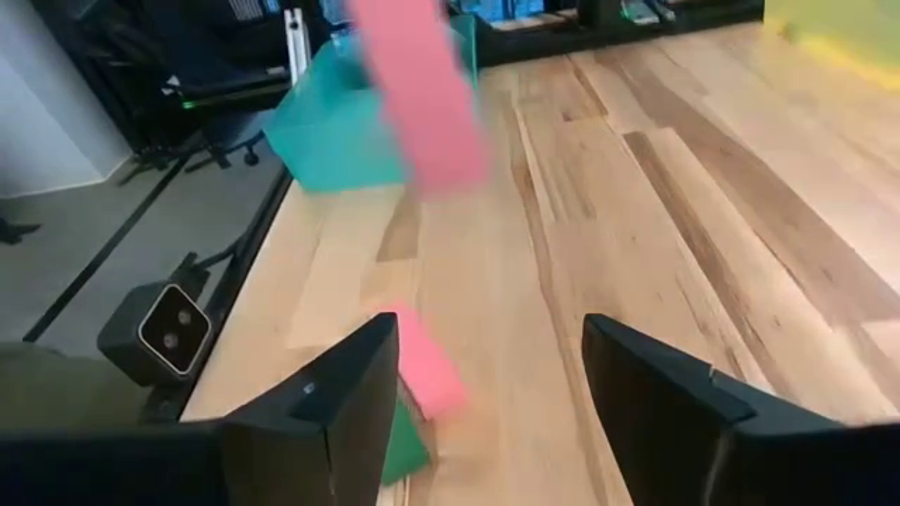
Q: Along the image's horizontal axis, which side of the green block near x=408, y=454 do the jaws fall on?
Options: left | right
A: right
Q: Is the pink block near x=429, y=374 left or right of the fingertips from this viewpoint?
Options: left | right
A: left
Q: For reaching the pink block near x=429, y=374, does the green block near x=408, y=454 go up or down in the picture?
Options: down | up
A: up
